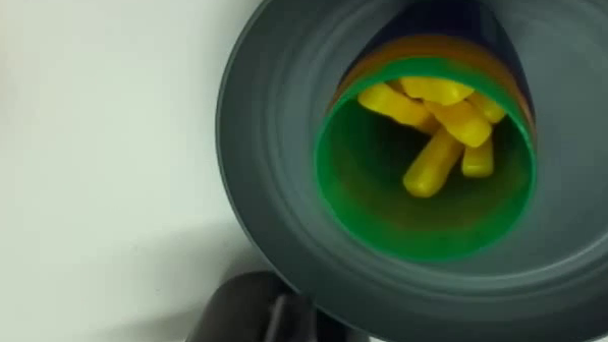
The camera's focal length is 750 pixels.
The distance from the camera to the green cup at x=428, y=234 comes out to 296 millimetres.
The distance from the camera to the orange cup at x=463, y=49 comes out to 259 millimetres.
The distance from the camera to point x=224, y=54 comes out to 390 millimetres.
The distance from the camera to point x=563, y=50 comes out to 339 millimetres.
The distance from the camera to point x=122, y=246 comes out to 487 millimetres.
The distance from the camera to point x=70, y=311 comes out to 537 millimetres.
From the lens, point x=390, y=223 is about 298 millimetres away.
